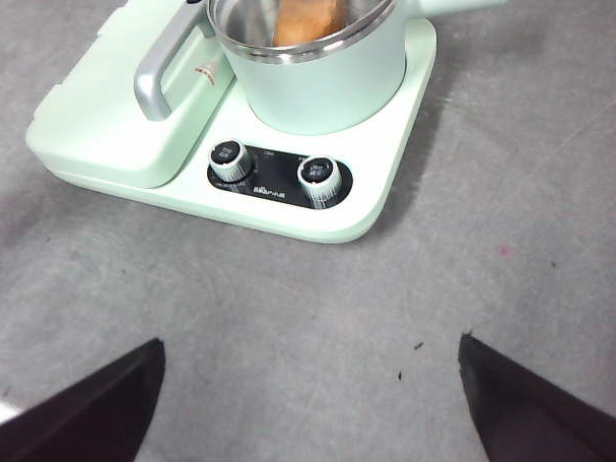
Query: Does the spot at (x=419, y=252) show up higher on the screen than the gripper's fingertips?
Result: yes
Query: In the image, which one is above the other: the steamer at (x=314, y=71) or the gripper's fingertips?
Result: the steamer at (x=314, y=71)
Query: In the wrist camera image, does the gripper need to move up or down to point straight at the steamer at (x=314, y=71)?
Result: up
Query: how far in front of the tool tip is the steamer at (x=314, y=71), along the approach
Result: 26.7 cm
